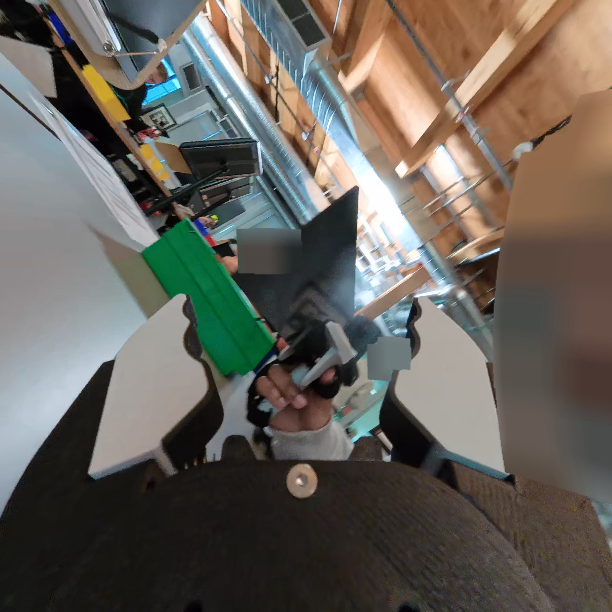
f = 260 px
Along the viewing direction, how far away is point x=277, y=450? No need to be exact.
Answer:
33 centimetres
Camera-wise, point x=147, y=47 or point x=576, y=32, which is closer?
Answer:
point x=147, y=47
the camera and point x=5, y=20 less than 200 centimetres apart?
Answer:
no
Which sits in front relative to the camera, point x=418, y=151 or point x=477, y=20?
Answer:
point x=477, y=20
